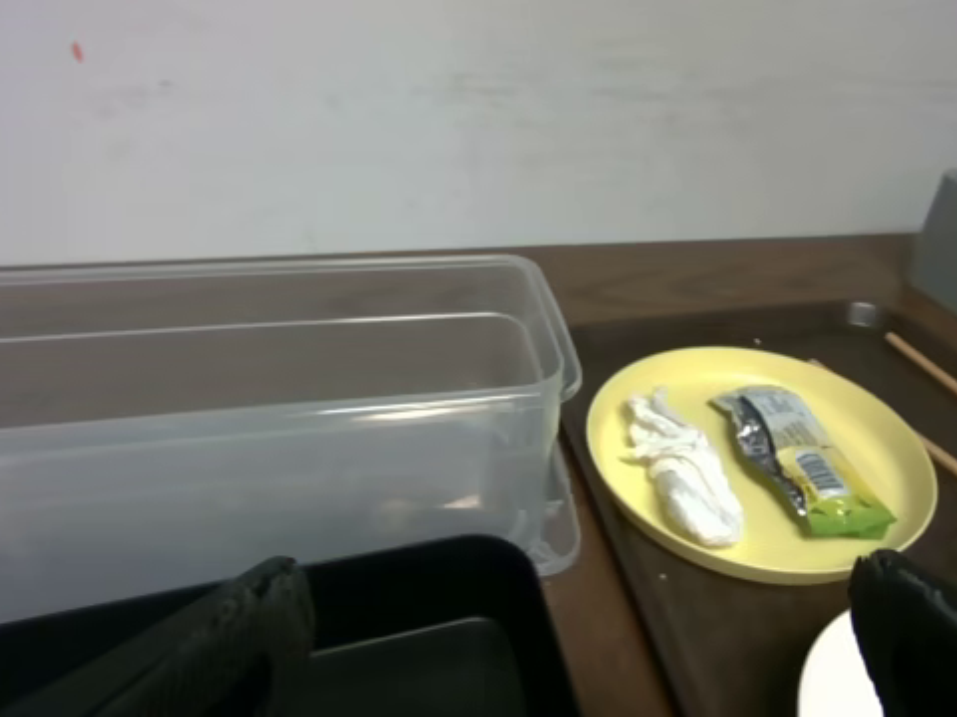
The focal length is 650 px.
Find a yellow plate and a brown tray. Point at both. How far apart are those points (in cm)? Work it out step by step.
Yellow plate: pixel (778, 556), depth ≈ 30.5 cm
Brown tray: pixel (734, 628), depth ≈ 27.5 cm
Gap in the image plane ≈ 3.5 cm
Depth gap = 30.5 - 27.5 = 3.0 cm
Total distance = √(gap in the image plane² + depth gap²) = √(3.5² + 3.0²) = 4.6 cm
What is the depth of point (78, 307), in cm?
30.6
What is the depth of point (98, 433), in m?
0.210
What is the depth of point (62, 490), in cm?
22.4
